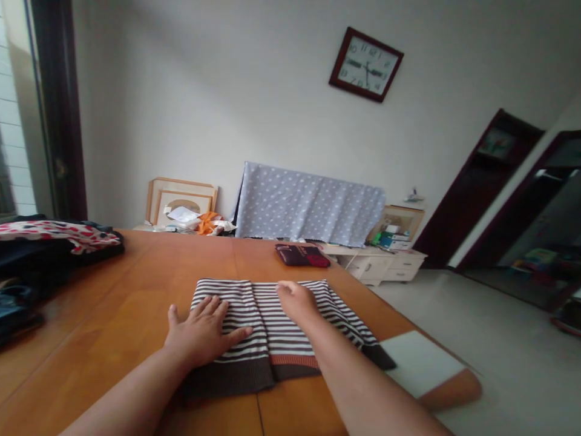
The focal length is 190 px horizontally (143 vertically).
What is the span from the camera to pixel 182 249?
2.271 ft

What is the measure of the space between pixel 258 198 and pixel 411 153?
1.644 meters

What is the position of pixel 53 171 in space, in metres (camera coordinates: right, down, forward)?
(-1.316, -0.345, 0.954)

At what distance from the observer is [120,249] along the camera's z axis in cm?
57.4

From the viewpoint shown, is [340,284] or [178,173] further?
[178,173]

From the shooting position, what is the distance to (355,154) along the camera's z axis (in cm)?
175.3

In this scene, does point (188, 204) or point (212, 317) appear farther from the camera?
point (188, 204)

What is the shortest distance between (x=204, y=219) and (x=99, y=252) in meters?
0.875

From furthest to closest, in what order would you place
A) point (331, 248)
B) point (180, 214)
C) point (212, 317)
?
point (331, 248)
point (180, 214)
point (212, 317)

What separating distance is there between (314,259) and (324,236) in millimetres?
1047

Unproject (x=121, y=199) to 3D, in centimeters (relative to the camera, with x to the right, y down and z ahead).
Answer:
(-130.9, -19.4, 137.4)

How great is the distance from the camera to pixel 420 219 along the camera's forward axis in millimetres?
2598

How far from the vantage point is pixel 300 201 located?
63.19 inches

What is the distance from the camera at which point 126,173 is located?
52.89 inches

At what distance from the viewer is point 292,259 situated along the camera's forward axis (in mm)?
737

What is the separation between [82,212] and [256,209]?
116.4 cm

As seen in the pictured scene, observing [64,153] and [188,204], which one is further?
[188,204]

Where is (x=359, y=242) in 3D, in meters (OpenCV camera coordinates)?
(0.669, 0.318, 1.979)

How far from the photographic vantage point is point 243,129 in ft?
4.370

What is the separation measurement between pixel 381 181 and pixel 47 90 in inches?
92.02

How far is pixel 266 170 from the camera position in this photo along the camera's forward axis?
1364 mm

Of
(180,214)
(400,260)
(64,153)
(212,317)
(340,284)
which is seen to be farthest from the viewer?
(400,260)

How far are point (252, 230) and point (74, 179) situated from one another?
120.2 centimetres
